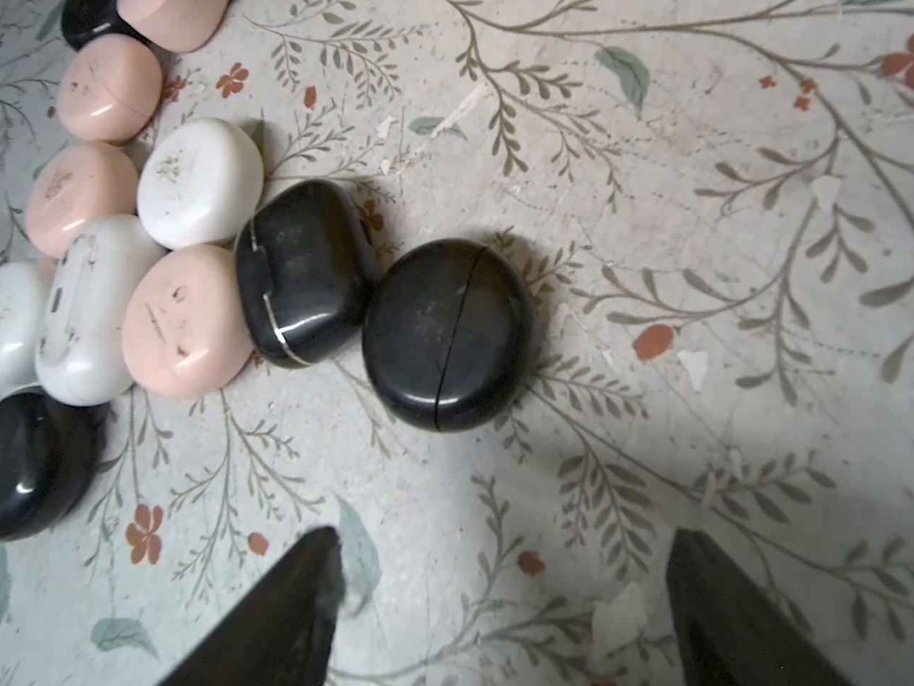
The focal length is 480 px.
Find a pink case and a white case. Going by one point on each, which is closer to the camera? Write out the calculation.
Pink case: at (189, 348), depth ≈ 15.5 cm
White case: at (112, 252), depth ≈ 17.7 cm
Comparison: 15.5 < 17.7
Closer to the camera: pink case
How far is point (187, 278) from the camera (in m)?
0.162
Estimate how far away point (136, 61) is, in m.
0.217
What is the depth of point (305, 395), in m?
0.160
